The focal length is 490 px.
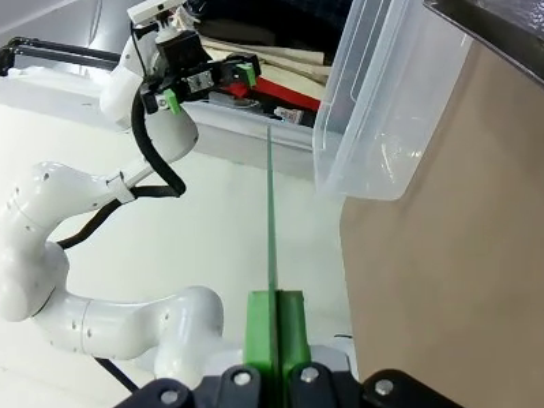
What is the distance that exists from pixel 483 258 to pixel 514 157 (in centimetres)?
8.6

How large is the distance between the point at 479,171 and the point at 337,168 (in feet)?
0.54

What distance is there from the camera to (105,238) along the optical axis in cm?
205.3

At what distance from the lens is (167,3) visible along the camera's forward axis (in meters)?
0.59

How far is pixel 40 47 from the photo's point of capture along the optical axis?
2.02m

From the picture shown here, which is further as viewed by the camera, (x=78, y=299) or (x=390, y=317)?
(x=78, y=299)

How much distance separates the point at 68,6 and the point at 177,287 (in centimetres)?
255.4

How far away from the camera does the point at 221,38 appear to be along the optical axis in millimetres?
1738

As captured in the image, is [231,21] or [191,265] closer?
[231,21]

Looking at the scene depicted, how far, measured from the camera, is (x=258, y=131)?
2.13 m

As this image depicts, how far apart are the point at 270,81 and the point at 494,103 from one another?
59.76 inches

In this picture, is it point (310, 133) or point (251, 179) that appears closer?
point (251, 179)

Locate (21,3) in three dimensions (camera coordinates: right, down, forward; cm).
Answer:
(-157.8, -124.3, 262.5)

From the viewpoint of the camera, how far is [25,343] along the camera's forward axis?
255.2cm

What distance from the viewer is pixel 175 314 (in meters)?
0.87

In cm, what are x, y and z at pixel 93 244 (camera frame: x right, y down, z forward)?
(-78.9, 18.6, 207.5)

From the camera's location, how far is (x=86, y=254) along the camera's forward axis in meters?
2.10
